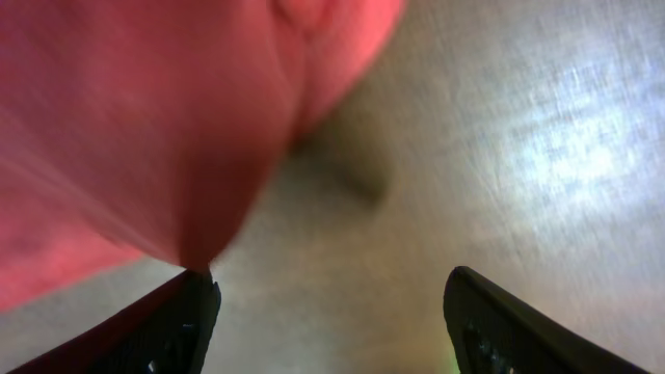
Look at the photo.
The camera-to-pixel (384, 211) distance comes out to 11.9 centimeters.
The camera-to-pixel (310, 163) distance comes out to 11.1 centimeters.
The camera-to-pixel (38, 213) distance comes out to 12.1 centimeters.
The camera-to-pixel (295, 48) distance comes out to 9.1 centimeters.
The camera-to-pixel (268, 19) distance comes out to 8.6 centimeters.
